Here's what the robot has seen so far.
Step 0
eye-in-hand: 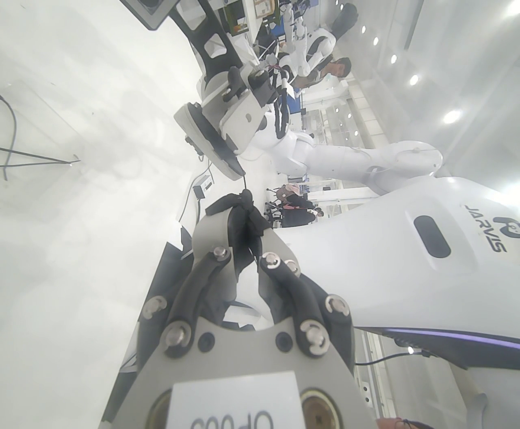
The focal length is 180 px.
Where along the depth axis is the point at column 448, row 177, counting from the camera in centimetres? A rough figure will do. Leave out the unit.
33
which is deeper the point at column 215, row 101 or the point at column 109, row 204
point at column 109, row 204
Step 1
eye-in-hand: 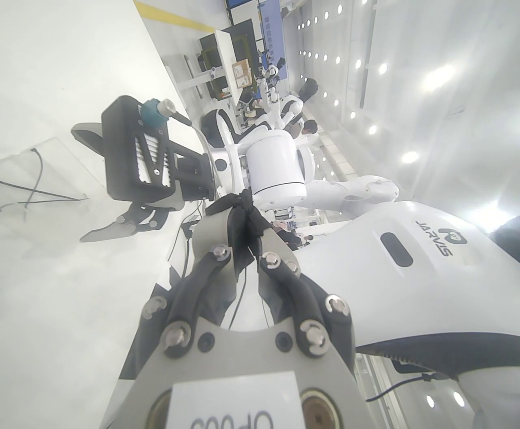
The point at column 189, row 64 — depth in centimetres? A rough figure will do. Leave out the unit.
217
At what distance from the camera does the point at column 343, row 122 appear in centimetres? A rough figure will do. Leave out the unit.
563
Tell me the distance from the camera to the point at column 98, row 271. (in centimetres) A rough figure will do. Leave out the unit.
28
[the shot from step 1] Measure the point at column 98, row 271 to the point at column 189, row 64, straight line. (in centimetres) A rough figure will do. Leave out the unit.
269
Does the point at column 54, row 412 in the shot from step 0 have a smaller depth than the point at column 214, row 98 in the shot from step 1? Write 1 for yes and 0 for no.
1
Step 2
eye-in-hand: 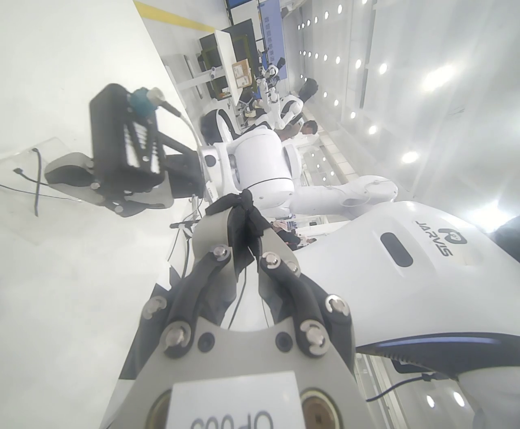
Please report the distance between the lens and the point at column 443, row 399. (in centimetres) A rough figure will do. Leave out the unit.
317
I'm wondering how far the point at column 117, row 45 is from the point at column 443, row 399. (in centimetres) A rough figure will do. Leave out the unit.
587
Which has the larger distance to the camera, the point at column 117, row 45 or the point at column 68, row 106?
point at column 117, row 45
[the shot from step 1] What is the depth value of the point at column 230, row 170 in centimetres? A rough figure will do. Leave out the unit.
22
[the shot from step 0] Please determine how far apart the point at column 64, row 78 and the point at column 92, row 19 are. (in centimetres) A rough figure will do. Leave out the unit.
13
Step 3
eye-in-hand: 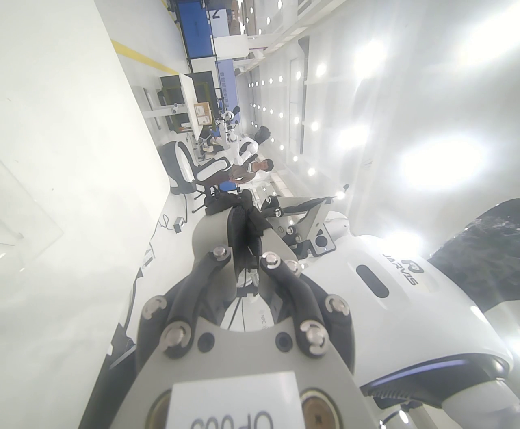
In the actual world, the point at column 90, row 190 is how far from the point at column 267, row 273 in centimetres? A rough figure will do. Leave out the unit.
38
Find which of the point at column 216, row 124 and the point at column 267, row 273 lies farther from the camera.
point at column 216, row 124
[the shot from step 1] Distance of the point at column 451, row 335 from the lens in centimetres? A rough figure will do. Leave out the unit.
25
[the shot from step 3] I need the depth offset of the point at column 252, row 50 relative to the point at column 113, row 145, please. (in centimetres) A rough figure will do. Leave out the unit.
539
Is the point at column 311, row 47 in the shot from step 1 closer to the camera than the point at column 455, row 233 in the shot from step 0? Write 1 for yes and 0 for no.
0
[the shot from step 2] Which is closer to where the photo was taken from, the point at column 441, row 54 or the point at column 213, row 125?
point at column 213, row 125
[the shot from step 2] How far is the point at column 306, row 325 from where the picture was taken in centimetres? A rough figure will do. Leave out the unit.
6
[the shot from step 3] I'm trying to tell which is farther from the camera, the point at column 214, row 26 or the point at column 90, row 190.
point at column 214, row 26
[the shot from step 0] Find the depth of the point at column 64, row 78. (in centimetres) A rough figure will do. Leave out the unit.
24
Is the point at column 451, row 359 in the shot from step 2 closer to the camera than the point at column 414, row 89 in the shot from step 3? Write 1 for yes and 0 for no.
1
